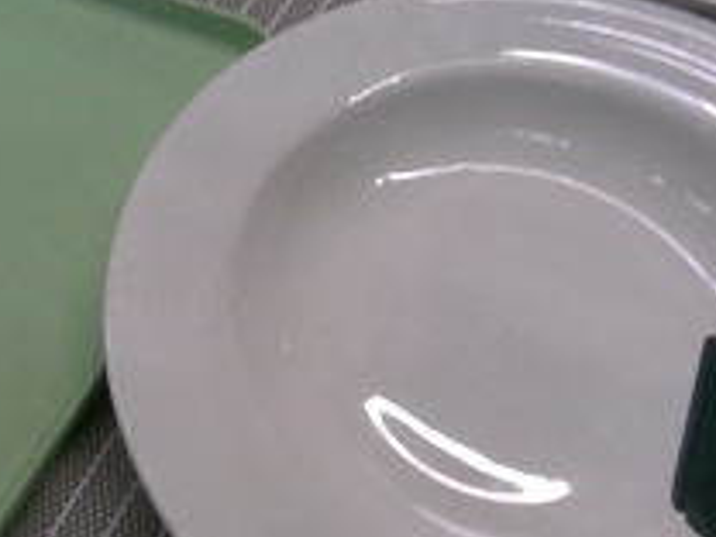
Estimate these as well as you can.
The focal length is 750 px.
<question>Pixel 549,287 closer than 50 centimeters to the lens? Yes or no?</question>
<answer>Yes.</answer>
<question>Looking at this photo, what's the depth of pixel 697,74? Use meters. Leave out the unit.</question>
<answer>0.240</answer>
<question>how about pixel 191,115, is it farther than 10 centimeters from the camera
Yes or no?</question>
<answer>Yes.</answer>
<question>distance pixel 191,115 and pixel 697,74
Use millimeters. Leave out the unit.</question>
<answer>148</answer>
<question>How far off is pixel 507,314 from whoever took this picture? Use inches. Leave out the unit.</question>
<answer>8.5</answer>
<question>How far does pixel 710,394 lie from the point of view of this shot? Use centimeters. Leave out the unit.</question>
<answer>9.4</answer>
